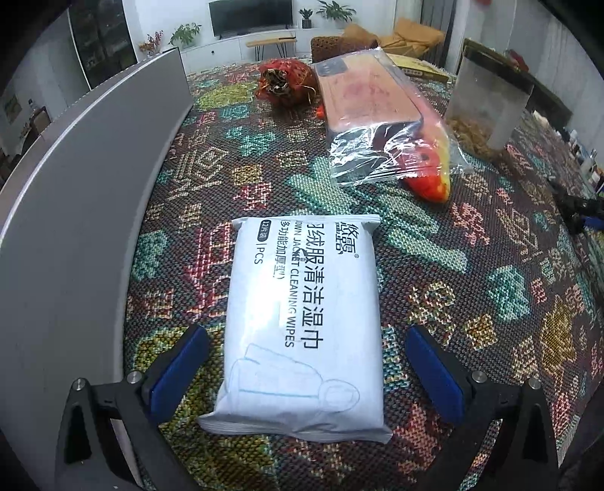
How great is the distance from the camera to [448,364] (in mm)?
68

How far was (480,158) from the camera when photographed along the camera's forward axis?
17.8 cm

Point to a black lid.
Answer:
(498,65)

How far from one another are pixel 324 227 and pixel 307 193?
0.154ft

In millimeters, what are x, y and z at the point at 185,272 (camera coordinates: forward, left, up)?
(124, 70, -8)

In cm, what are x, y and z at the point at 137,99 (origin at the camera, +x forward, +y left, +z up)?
(11.6, 13.5, 12.9)

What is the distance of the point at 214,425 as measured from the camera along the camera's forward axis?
80 millimetres

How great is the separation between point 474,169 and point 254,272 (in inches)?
8.69

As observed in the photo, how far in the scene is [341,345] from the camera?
3.41 inches

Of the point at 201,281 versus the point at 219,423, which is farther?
the point at 201,281

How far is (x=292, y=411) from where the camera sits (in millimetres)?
75

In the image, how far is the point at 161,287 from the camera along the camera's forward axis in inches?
4.70

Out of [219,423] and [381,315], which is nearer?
[219,423]

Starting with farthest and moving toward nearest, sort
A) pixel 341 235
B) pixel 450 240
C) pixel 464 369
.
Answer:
1. pixel 450 240
2. pixel 341 235
3. pixel 464 369

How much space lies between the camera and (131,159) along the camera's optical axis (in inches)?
4.87

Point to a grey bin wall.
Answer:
[76, 196]

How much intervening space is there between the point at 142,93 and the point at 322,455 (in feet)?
0.901

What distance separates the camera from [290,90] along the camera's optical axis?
172mm

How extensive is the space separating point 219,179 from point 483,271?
199 millimetres
